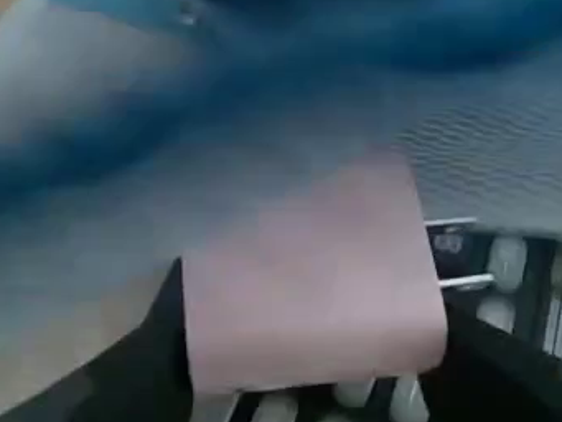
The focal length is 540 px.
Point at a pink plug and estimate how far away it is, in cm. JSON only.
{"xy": [310, 279], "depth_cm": 9.8}
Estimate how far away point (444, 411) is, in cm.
9.3
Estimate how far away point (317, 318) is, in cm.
9.3
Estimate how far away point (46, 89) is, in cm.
16.2
